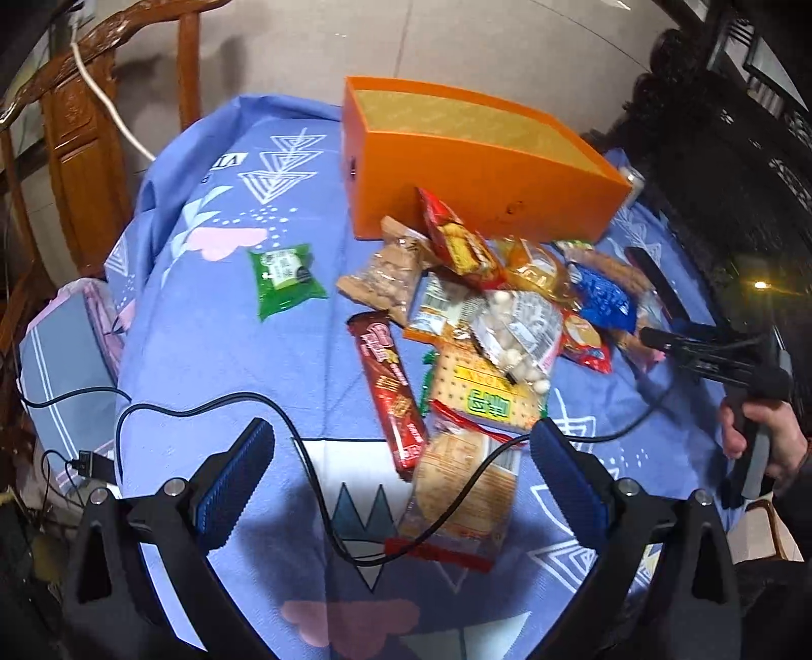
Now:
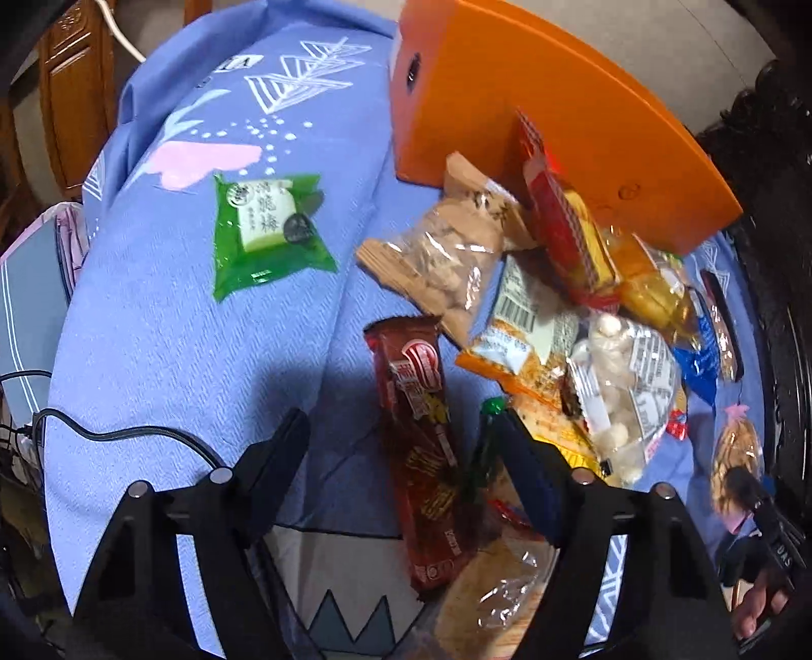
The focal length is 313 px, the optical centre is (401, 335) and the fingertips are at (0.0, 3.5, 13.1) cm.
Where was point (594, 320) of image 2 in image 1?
[491, 297]
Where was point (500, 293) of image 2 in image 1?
[424, 293]
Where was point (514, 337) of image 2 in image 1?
[433, 314]
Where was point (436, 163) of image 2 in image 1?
[376, 225]
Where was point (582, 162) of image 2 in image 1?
[474, 200]
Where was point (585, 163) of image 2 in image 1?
[476, 200]
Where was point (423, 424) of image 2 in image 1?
[384, 363]
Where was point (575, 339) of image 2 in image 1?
[480, 311]
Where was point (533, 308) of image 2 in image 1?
[447, 298]
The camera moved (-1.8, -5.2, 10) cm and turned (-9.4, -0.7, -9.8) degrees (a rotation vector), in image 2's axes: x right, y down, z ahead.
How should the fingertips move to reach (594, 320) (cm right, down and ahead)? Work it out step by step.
In image 1: (491, 297)
Lens distortion: too large to triangulate
Depth ~ 14.0 cm
Right of the camera ~ 10.0 cm
Down from the camera ~ -0.8 cm
From the fingertips = (right, down, depth) - fingertips = (10.0, -0.8, 14.0) - (0.0, 3.5, 13.1) = (10.0, -4.3, 0.9) cm
Would closing now pinch that exact spot? no
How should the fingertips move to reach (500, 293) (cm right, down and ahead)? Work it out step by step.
In image 1: (424, 293)
Lens distortion: small
Corrected for the turn = (424, 293) rotated by (9.4, 0.7, 9.8) degrees = (440, 244)
Disparity in x = 440 - 500 = -60 px
Pixels from centre = 440 - 401 = 39 px
Depth = (focal length * move right - pixels from centre * move ahead) / disparity = (313 * (-1.8) - 39 * 10) / (-60) = (-563.4 - 390) / (-60) = -953.4 / (-60) = 15.9 cm
Right of the camera ~ 5.2 cm
Down from the camera ~ -2.2 cm
From the fingertips = (right, down, depth) - fingertips = (5.2, -2.2, 15.9) - (0.0, 3.5, 13.1) = (5.2, -5.7, 2.8) cm
Would closing now pinch that exact spot? no
